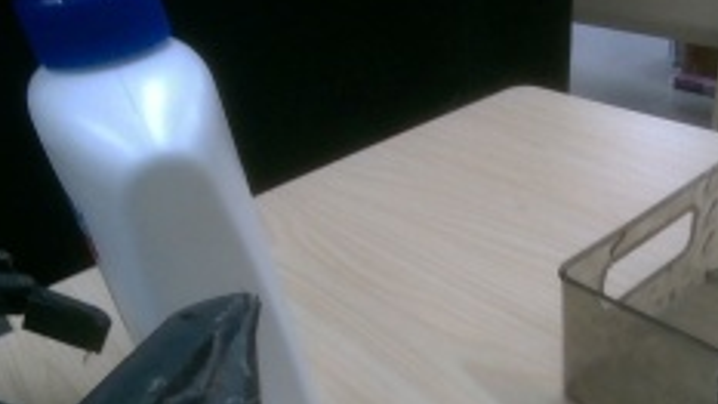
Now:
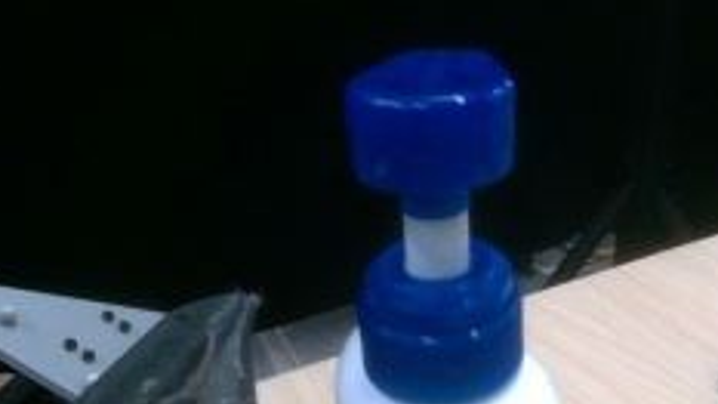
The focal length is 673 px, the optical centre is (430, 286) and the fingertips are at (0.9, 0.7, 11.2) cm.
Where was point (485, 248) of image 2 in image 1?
out of view
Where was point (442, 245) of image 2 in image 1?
out of view
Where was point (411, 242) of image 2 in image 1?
out of view
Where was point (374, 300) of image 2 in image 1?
out of view
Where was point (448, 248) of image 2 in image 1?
out of view
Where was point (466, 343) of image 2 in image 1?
out of view
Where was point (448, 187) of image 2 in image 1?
out of view
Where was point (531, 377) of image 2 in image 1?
[178, 52]
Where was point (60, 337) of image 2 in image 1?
out of view
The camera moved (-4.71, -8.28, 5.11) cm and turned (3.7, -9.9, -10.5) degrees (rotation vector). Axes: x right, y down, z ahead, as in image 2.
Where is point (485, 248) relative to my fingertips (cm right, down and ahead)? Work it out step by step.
Same point in image 1: out of view, so can't triangulate
Estimated depth ≈ 14.5 cm
Right of the camera = (x − centre x) × depth / focal length = (485 − 430) × 14.5 / 673 = 1.2 cm
Down from the camera = (y − centre y) × depth / focal length = (248 − 286) × 14.5 / 673 = -0.8 cm
Offset = (right, down, depth) − fingertips = (1.2, -0.8, 14.5) − (0.9, 0.7, 11.2) = (0.3, -1.5, 3.3) cm
Between the fingers? no
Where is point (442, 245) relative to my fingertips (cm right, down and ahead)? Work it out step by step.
Same point in image 1: out of view, so can't triangulate
Estimated depth ≈ 13.1 cm
Right of the camera = (x − centre x) × depth / focal length = (442 − 430) × 13.1 / 673 = 0.2 cm
Down from the camera = (y − centre y) × depth / focal length = (245 − 286) × 13.1 / 673 = -0.8 cm
Offset = (right, down, depth) − fingertips = (0.2, -0.8, 13.1) − (0.9, 0.7, 11.2) = (-0.7, -1.5, 1.9) cm
Between the fingers? no
